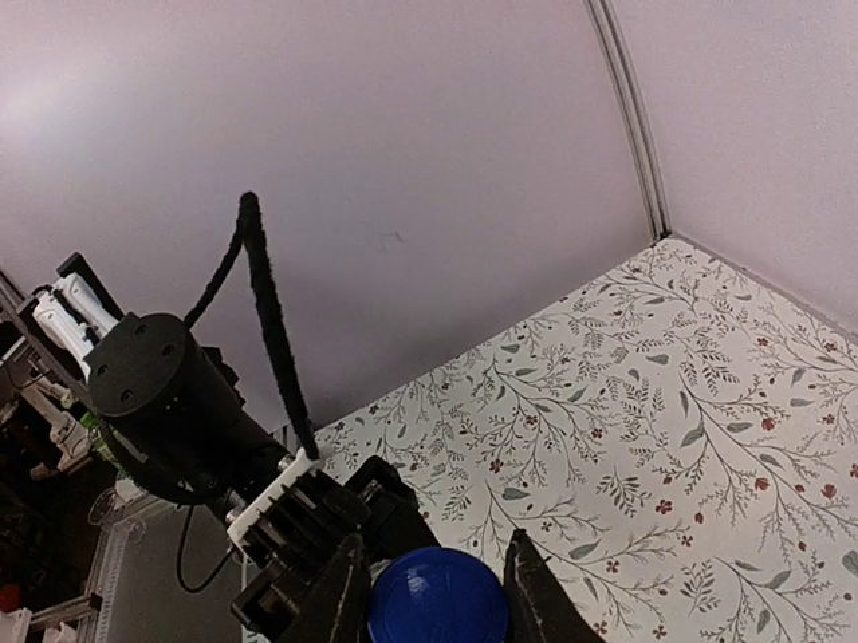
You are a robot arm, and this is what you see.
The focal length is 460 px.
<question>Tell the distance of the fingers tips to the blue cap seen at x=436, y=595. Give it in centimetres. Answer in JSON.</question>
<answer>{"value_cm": 1.6}</answer>
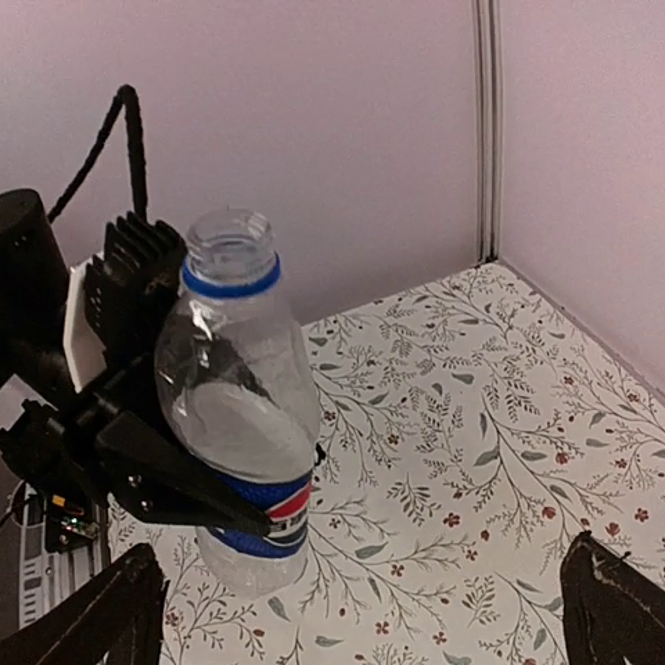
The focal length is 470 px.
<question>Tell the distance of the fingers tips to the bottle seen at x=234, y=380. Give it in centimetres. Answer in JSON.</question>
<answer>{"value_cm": 7.6}</answer>
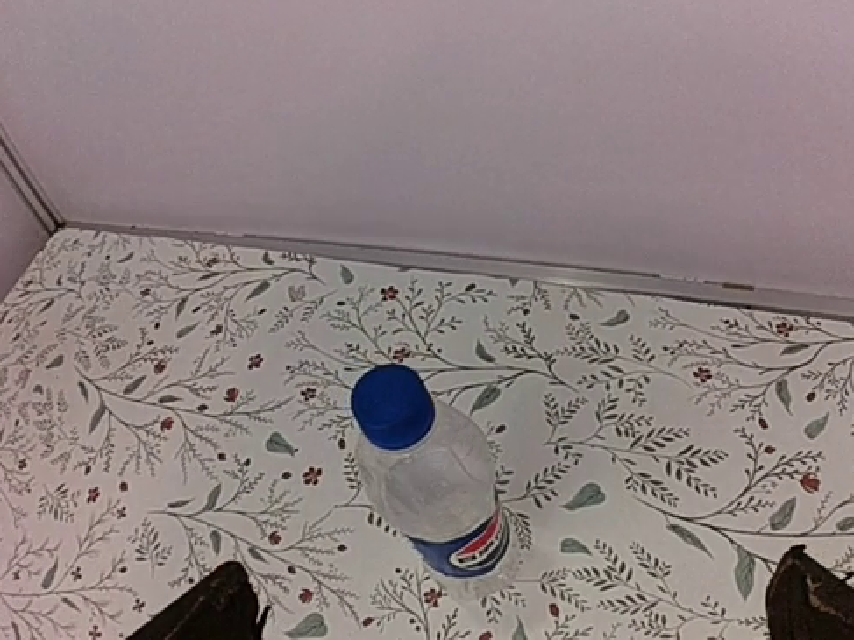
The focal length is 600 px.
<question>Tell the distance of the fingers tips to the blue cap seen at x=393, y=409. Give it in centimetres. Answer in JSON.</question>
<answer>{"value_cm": 13.0}</answer>
